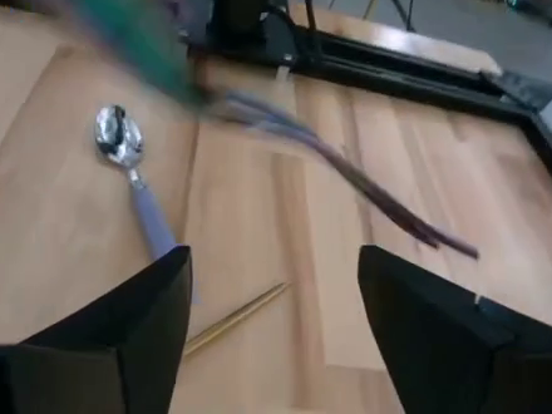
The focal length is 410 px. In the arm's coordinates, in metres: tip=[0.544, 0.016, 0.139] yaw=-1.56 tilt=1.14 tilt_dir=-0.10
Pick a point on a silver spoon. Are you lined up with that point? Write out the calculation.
Silver spoon: at (118, 138)
Where the gripper would land if it went straight down: (199, 410)
Error right in the image ≈ -0.077 m
Error up in the image ≈ 0.174 m
Image right, in the arm's axes = (cos(yaw), sin(yaw)) = (cos(-1.56), sin(-1.56)) = (0.011, -1.000)
Image up, in the arm's axes = (-sin(yaw), cos(yaw)) = (1.000, 0.011)
Move = error right × image right + error up × image up = -0.077 × (0.011, -1.000) + 0.174 × (1.000, 0.011) = (0.173, 0.079) m
Goal = tip + move = (0.544, 0.016) + (0.173, 0.079) = (0.717, 0.095) m
Distance to move = √(0.173² + 0.079²) = 0.190 m
Lined up (within 0.02 m)? 0.190 ≥ 0.02, so no
